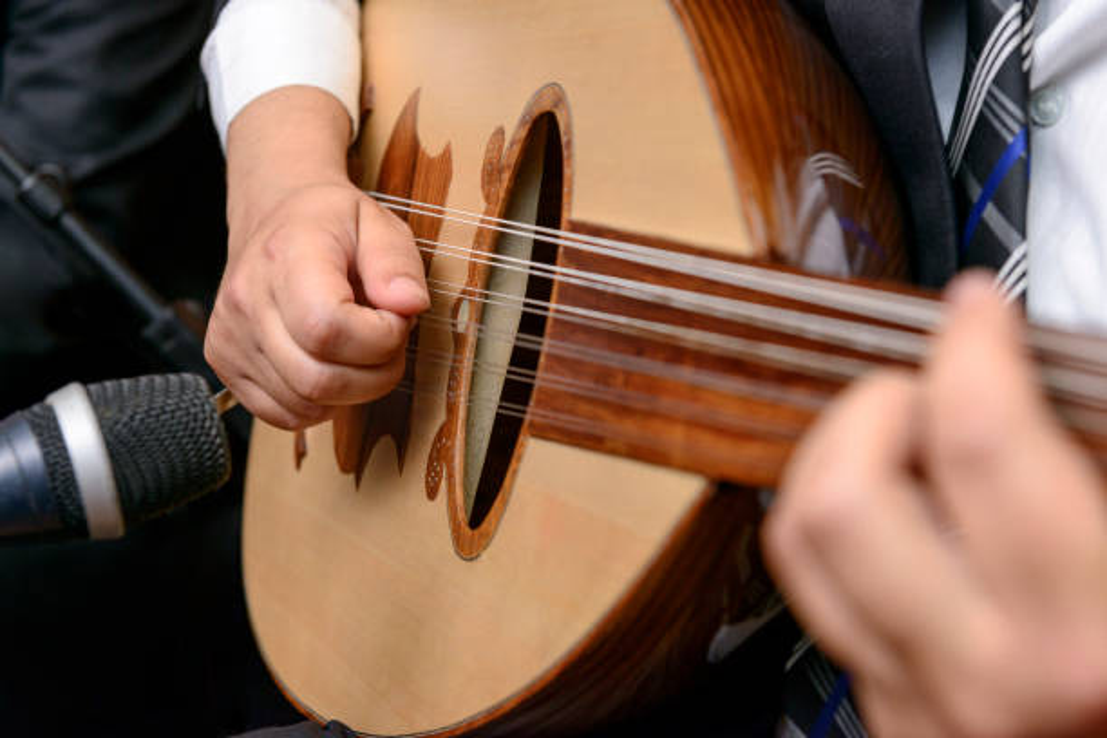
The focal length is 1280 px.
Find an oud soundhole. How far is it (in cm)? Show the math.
Location: (510, 324)
Endpoints: (474, 527), (550, 114)
Span in the image = sqrt((550 - 474)**2 + (527 - 114)**2) = 420 px
True span ~ 13.6 cm
Depth = focal length * true span / span in the image = 1280 * 13.6 / 420 = 41.4 cm
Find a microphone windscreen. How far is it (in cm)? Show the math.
Location: (161, 442)
Endpoints: (140, 377), (181, 503)
Span in the image = sqrt((181 - 140)**2 + (503 - 377)**2) = 133 px
True span ~ 4.2 cm
Depth = focal length * true span / span in the image = 1280 * 4.2 / 133 = 40.4 cm
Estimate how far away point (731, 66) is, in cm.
34.7
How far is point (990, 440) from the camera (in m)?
0.243
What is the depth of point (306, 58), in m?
0.515
